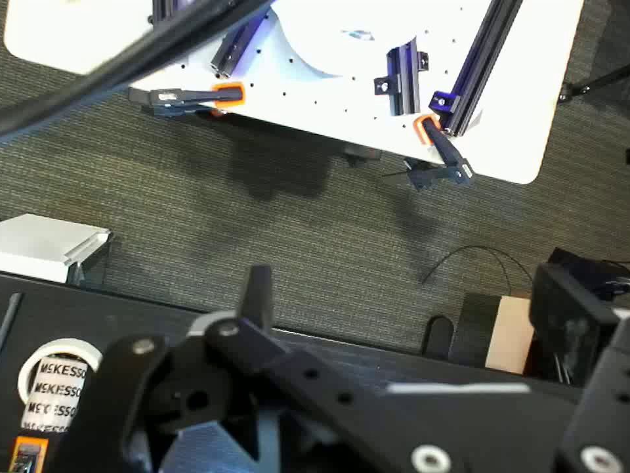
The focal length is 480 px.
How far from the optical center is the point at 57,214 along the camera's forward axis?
124.8cm

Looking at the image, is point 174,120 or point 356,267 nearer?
point 174,120

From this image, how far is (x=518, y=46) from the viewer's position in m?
0.660

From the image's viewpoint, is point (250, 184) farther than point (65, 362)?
Yes

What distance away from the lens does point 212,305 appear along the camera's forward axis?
4.503 feet

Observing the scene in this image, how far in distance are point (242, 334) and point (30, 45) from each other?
1.889 ft

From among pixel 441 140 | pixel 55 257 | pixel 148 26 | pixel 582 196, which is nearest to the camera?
pixel 148 26

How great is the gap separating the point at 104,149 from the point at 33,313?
30.22 inches

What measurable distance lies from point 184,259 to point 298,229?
0.334 m

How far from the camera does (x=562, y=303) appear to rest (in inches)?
5.61

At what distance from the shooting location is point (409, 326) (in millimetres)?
1514

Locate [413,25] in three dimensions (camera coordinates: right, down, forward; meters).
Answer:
(0.121, -0.260, 0.595)

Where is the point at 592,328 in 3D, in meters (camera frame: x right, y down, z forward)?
(0.073, 0.024, 0.127)

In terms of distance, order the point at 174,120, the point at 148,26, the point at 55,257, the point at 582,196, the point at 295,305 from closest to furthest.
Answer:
1. the point at 148,26
2. the point at 55,257
3. the point at 174,120
4. the point at 295,305
5. the point at 582,196

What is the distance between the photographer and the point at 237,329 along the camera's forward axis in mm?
115

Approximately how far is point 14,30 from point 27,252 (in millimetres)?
418

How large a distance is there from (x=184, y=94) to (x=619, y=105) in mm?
1525

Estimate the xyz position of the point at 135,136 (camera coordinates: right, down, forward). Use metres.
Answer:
(-0.471, -0.263, 1.264)

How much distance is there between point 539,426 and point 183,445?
647 mm

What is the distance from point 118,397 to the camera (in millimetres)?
91

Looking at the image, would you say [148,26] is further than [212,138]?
No

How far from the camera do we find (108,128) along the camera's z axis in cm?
124.7

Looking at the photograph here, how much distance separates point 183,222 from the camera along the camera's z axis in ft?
4.346
